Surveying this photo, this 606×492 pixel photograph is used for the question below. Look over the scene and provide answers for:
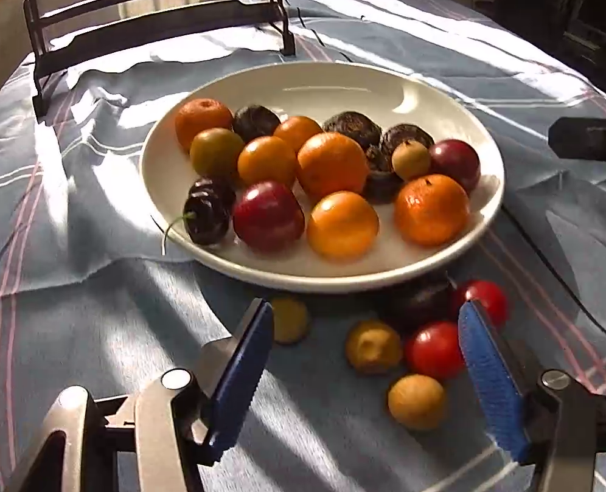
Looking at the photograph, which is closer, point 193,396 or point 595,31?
point 193,396

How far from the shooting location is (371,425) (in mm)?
158

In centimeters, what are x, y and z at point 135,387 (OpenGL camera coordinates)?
(-8.8, -7.3, -17.0)

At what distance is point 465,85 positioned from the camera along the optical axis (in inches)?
15.55

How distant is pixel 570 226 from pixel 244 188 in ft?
0.749

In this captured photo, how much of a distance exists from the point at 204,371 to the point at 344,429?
0.320ft

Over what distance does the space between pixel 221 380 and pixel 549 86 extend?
1.773 feet

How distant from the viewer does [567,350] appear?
169 millimetres

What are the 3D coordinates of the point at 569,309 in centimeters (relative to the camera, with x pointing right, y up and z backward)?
(16.4, -4.4, -18.9)

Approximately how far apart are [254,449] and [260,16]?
1.699ft

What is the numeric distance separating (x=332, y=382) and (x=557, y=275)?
165 mm

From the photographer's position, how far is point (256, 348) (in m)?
0.104

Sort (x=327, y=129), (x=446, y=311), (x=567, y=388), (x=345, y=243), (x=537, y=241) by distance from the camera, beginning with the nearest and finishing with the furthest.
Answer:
(x=567, y=388)
(x=446, y=311)
(x=345, y=243)
(x=537, y=241)
(x=327, y=129)

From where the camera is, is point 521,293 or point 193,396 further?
point 521,293

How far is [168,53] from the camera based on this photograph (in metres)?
0.454

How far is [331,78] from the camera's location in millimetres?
332

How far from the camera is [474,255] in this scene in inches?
8.80

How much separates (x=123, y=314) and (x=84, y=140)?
177mm

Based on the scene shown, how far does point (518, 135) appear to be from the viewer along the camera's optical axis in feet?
1.046

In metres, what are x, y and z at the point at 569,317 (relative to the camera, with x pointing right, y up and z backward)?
(0.160, -0.048, -0.184)

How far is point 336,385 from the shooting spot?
0.172 metres

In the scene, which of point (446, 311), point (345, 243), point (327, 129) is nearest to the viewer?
point (446, 311)

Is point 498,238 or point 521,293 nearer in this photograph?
point 521,293
